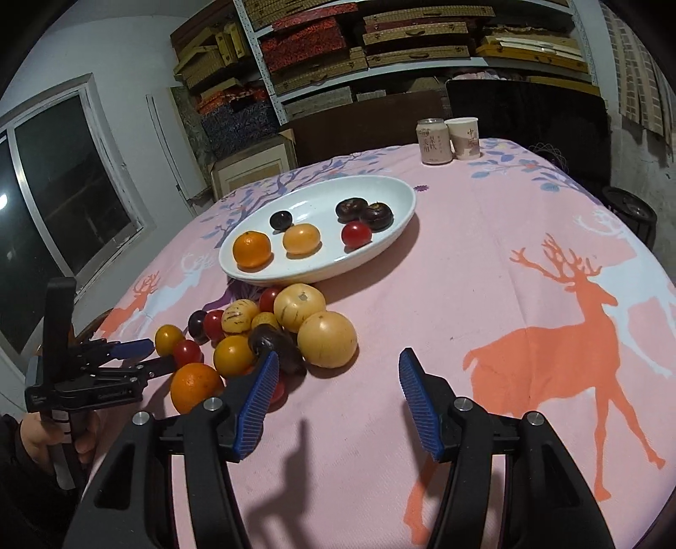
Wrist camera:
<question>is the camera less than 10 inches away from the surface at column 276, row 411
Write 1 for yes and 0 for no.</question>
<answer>1</answer>
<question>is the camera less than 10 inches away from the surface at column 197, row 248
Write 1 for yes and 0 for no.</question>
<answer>0</answer>
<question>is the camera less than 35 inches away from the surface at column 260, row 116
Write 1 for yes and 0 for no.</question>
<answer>0</answer>
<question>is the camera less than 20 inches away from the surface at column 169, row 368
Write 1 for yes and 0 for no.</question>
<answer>1</answer>
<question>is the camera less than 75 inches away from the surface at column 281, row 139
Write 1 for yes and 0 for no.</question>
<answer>1</answer>
